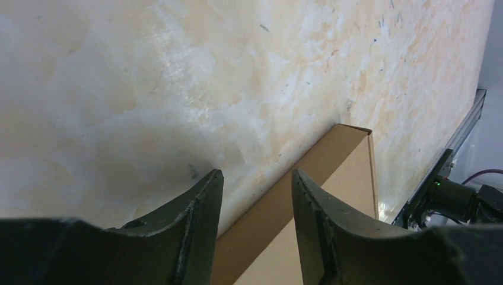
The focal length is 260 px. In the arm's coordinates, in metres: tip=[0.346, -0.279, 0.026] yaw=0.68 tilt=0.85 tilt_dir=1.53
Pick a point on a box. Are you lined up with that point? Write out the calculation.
Box: pixel (337, 161)
Going straight down, the gripper lands at: (238, 166)
Error right in the image: about 0.071 m
Error up in the image: about -0.005 m
Image right, in the arm's axes = (cos(yaw), sin(yaw)) = (cos(0.68), sin(0.68)) = (0.778, 0.629)
Image up, in the arm's axes = (-sin(yaw), cos(yaw)) = (-0.629, 0.778)
Move = error right * image right + error up * image up = 0.071 * (0.778, 0.629) + (-0.005) * (-0.629, 0.778) = (0.058, 0.041) m
New position = tip + move = (0.346, -0.279) + (0.058, 0.041) = (0.404, -0.238) m
Length of the move = sqrt(0.058^2 + 0.041^2) = 0.071 m
Lined up (within 0.02 m)? 0.071 >= 0.02, so no
